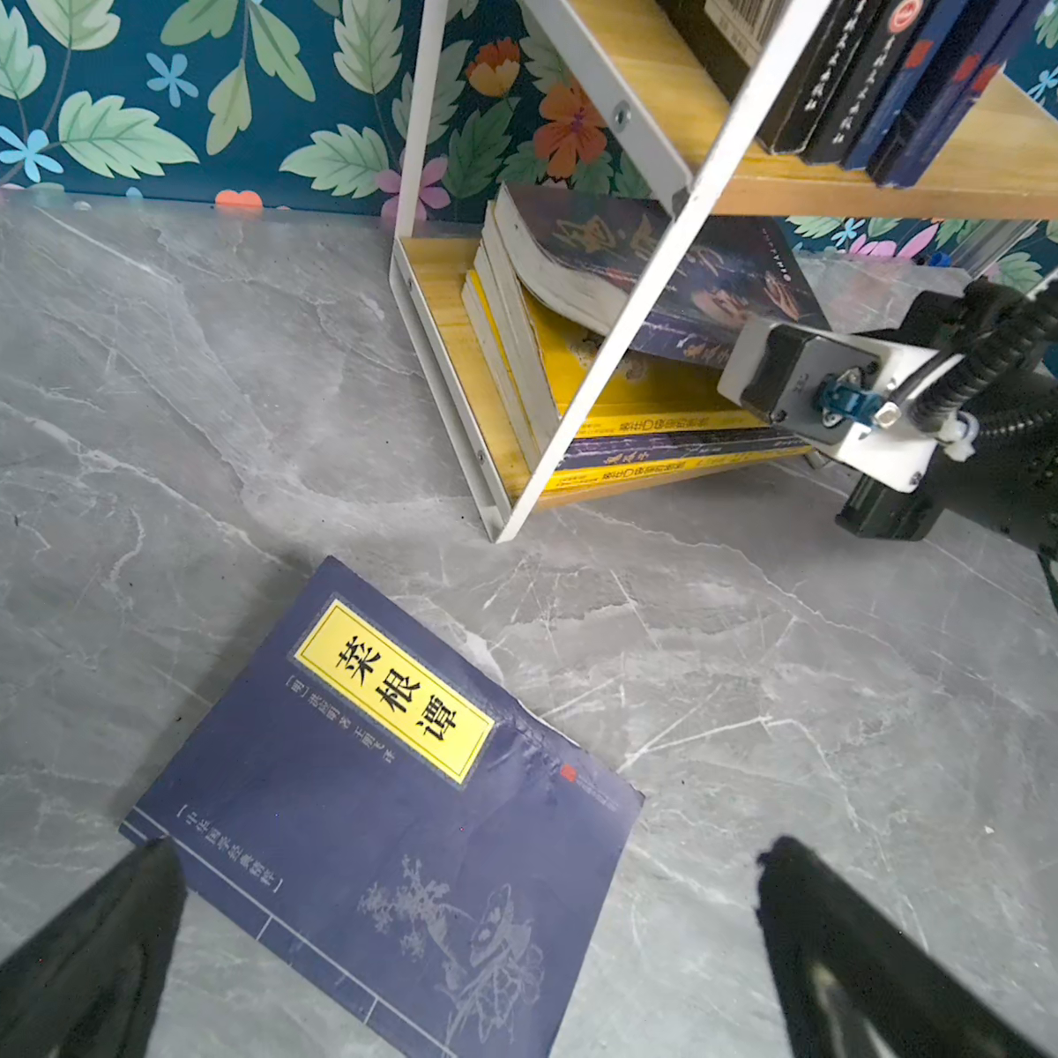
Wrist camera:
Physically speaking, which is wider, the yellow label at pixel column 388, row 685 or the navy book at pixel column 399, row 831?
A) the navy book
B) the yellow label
A
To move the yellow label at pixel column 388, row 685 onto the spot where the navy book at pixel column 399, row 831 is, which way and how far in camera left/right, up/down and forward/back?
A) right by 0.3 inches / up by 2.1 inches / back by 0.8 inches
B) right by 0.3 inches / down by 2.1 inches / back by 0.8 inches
B
